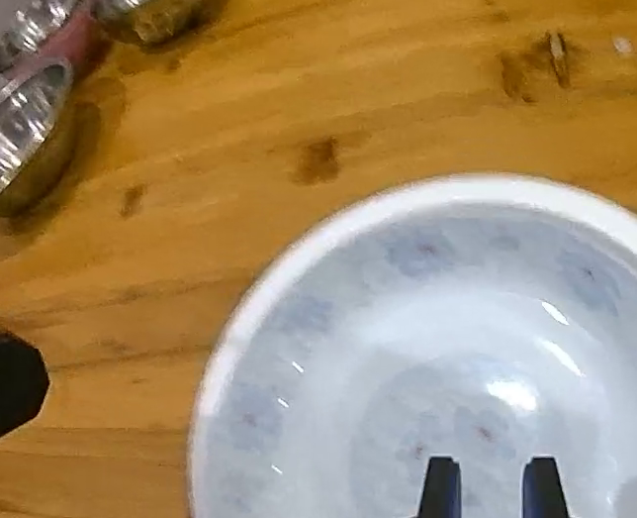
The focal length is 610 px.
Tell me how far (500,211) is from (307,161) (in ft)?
0.418

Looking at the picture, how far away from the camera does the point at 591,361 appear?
19.8 centimetres

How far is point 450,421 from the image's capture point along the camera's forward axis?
8.46 inches

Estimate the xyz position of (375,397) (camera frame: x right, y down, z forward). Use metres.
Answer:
(0.022, 0.054, 0.234)

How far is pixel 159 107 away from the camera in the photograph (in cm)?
43.2

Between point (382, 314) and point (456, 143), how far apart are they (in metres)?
0.107

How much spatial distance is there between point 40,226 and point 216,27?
0.203 m

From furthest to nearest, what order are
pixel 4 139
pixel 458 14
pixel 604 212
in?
pixel 4 139
pixel 458 14
pixel 604 212

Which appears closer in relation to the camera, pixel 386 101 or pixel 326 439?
pixel 326 439

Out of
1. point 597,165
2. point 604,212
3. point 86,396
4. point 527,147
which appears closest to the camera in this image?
point 604,212

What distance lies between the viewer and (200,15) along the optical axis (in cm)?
48.6

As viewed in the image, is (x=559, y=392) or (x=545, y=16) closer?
(x=559, y=392)

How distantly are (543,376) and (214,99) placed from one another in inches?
11.66

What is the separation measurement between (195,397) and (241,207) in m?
0.108

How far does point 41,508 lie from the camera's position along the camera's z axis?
0.303m

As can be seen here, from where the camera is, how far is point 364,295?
24.5 centimetres

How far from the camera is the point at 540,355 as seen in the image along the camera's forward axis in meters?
0.211

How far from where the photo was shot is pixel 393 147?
314 millimetres

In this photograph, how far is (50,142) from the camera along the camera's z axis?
1.354 feet

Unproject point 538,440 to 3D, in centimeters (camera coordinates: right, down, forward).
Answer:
(7.7, 6.5, 19.8)

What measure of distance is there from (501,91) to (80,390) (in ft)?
0.941

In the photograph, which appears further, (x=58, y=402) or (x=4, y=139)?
(x=4, y=139)

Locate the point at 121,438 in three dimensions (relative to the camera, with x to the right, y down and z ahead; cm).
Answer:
(-10.8, 8.9, 29.9)
